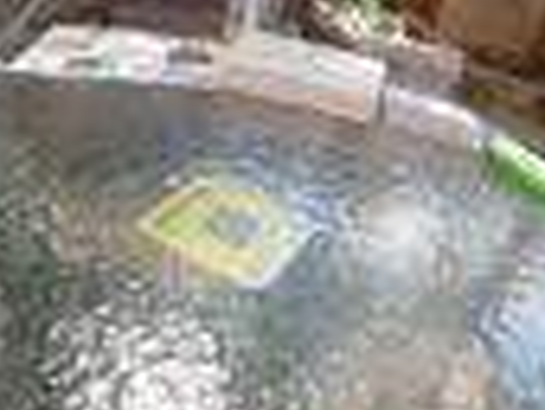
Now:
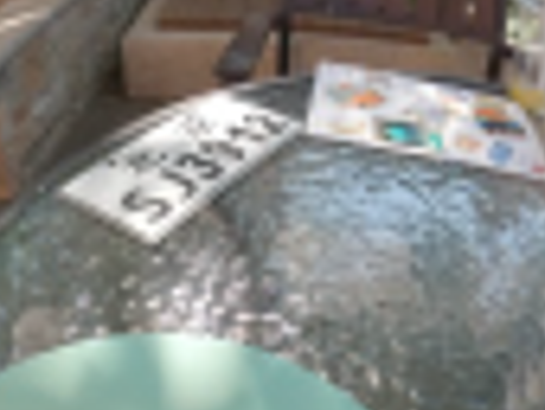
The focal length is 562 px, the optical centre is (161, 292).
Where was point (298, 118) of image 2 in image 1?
[8, 61]
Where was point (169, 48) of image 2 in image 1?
hidden
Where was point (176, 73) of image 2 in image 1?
hidden
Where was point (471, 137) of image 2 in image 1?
[148, 64]
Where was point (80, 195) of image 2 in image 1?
out of view
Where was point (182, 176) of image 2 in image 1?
out of view
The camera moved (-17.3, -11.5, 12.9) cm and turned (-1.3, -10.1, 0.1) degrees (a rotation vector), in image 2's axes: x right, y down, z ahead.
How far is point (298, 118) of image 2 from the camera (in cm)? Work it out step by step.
Match in image 1: (8, 61)
Lens distortion: too large to triangulate
Depth by eye ≈ 42.4 cm
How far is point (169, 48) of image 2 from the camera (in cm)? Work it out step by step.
Match in image 1: hidden, so can't triangulate
Depth by eye ≈ 197.2 cm
